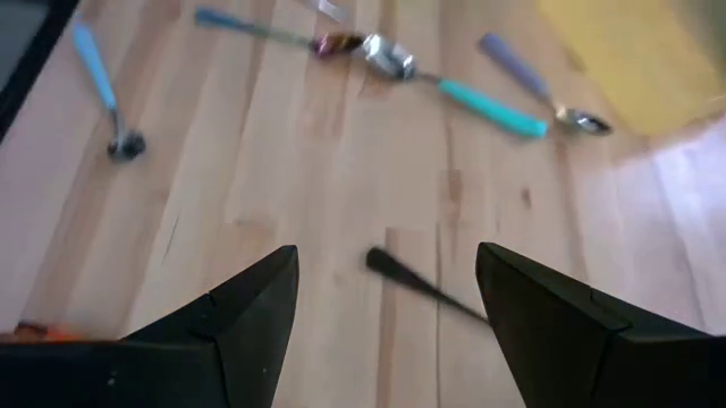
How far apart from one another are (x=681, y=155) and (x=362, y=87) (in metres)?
0.33

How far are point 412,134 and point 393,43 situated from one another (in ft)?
0.37

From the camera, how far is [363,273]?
29.1cm

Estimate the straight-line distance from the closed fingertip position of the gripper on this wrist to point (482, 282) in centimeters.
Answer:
2.8

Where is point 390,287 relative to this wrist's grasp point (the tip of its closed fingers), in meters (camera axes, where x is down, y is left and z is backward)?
(0.047, -0.013, -0.180)

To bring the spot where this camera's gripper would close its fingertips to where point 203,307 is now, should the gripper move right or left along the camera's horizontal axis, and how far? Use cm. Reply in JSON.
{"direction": "left", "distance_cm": 4.0}

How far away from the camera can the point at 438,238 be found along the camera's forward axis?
0.31 m

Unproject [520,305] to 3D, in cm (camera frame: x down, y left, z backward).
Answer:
(2.5, -3.9, -9.0)

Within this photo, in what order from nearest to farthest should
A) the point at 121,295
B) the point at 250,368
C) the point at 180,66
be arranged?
the point at 250,368
the point at 121,295
the point at 180,66

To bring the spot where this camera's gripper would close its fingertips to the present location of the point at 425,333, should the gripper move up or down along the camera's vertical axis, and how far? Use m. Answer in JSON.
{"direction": "down", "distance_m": 0.080}

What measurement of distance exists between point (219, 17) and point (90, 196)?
21.5 cm

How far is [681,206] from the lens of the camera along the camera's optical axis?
351mm

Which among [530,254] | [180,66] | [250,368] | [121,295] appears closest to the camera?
[250,368]

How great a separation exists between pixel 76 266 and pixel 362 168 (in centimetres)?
23.7

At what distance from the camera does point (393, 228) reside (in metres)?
0.31

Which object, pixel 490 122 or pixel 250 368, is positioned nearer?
pixel 250 368

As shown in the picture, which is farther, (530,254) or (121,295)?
(530,254)

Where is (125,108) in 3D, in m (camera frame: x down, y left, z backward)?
(-0.084, 0.208, -0.324)

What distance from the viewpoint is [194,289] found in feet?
0.93

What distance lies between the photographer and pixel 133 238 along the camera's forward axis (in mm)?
289

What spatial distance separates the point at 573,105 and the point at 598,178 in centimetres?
8.5

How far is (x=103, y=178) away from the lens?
297 millimetres

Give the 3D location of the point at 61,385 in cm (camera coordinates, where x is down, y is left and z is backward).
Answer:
(1.8, 3.0, -3.7)

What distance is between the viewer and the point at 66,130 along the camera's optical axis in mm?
310

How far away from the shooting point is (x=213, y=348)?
5.8 centimetres

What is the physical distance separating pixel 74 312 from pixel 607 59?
20.78 inches
